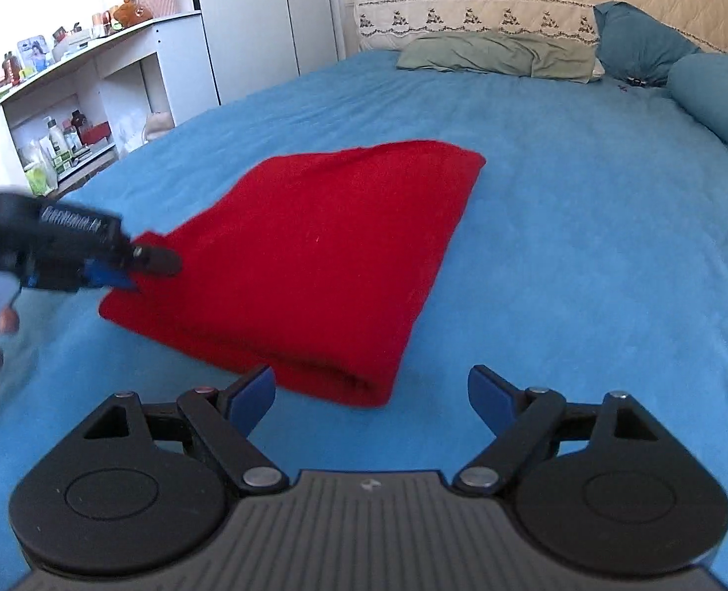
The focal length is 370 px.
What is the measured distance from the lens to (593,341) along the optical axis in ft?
0.504

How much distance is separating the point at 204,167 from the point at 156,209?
0.116 m

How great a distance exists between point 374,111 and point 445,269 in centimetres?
48.6

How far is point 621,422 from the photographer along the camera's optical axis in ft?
0.232

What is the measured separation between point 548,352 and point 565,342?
0.012 metres

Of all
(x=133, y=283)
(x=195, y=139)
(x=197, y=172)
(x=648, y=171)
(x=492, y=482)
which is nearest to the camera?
(x=492, y=482)

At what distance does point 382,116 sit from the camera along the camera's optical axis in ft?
1.782

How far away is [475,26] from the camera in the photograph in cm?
104.5

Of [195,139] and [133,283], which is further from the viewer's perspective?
[195,139]

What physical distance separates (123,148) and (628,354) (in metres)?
1.299

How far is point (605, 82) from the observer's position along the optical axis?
831 millimetres

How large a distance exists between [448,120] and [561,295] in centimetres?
41.4

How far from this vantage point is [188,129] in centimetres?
62.6

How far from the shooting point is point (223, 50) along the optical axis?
2.989 feet

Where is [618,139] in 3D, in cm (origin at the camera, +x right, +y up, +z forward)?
(38.8, 23.9, 42.4)

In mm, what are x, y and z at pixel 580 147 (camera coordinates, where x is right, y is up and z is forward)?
(283, 193, 391)

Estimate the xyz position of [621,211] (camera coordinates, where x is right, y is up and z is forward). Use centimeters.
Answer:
(21.9, 7.2, 25.2)

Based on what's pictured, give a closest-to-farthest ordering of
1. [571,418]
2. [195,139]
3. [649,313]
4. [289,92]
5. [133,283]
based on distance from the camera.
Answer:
[571,418] < [649,313] < [133,283] < [195,139] < [289,92]

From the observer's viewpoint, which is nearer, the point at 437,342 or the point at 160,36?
the point at 437,342

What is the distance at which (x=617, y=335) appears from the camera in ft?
0.503

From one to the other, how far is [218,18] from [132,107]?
0.414 metres

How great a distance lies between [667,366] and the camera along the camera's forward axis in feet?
0.432

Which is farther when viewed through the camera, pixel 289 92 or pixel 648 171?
pixel 289 92
